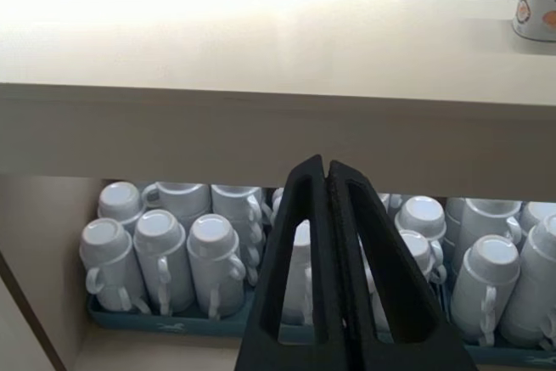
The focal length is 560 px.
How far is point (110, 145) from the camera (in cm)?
47.5
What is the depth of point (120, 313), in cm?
81.3
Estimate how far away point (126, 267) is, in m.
0.77
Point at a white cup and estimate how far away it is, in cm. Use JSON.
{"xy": [105, 250], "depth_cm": 74.7}
